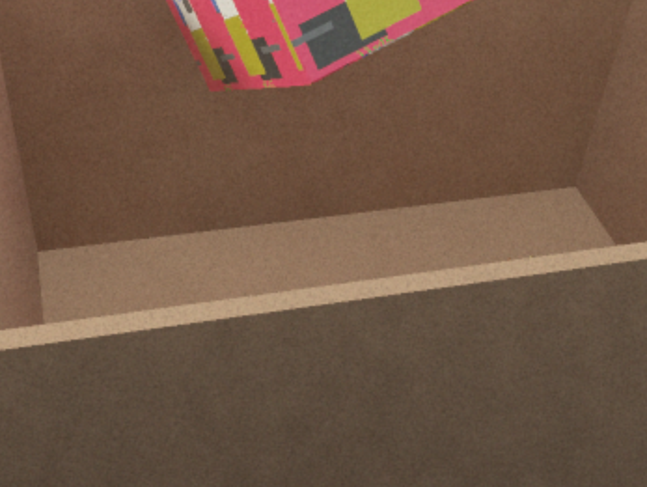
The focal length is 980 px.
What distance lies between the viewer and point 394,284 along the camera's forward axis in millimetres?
317

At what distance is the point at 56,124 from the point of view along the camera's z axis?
58.0 cm

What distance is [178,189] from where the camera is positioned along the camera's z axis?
2.078 ft

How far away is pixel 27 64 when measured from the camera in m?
0.551

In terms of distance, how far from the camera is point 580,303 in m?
0.341

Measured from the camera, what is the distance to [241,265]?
2.096ft

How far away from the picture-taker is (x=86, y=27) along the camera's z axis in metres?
0.546

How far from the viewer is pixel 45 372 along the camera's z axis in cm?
29.7

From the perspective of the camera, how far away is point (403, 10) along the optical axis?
38.0 cm
